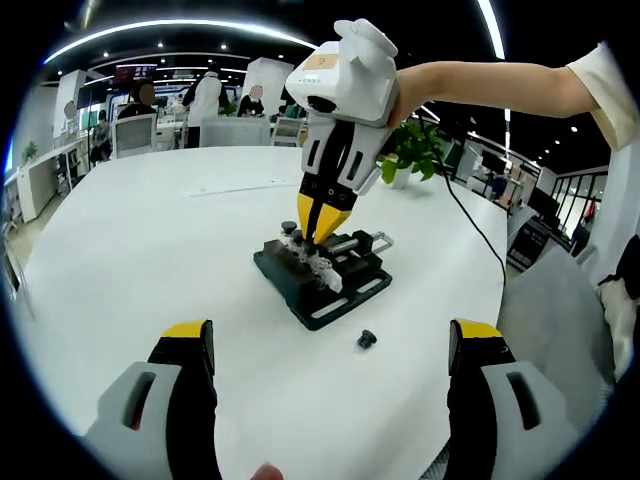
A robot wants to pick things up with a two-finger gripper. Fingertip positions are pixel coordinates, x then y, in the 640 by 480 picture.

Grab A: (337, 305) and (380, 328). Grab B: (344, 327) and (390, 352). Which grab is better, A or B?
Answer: B

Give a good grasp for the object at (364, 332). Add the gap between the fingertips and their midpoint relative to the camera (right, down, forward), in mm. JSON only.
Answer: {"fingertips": [[347, 339], [382, 342]], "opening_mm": 38, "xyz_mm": [39, 114, 196]}

